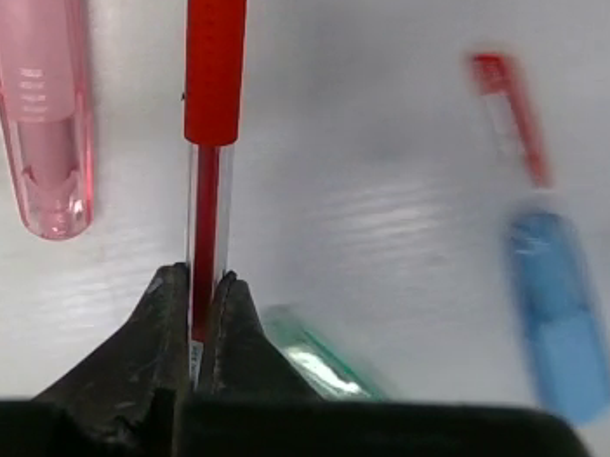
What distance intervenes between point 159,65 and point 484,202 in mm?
114

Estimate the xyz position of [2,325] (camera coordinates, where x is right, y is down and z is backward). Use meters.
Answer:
(-0.097, 0.031, -0.210)

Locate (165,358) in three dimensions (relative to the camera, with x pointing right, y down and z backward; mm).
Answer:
(-19, 18, -94)

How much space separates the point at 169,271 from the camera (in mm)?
142

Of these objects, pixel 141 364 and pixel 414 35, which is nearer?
pixel 141 364

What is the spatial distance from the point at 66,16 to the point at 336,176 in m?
0.093

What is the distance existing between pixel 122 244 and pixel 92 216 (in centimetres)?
1.3

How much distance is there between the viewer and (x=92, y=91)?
0.625 ft

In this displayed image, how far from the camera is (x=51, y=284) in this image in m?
0.209

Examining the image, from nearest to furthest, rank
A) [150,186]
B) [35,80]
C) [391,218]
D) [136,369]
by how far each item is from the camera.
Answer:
[136,369], [35,80], [150,186], [391,218]

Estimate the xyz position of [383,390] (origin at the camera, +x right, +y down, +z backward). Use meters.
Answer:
(0.027, 0.058, -0.249)

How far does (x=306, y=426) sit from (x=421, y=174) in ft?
0.639

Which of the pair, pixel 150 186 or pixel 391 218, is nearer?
pixel 150 186

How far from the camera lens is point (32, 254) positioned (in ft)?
0.669

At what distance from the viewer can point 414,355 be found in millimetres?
247

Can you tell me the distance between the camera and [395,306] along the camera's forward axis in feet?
0.782

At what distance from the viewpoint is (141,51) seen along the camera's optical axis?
0.625 feet

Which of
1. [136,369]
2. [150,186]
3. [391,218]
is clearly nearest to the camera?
[136,369]

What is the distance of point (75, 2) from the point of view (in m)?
0.177

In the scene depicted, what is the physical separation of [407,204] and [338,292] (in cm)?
3.7

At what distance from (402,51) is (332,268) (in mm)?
72

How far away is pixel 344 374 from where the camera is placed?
0.776ft

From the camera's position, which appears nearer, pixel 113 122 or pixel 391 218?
pixel 113 122
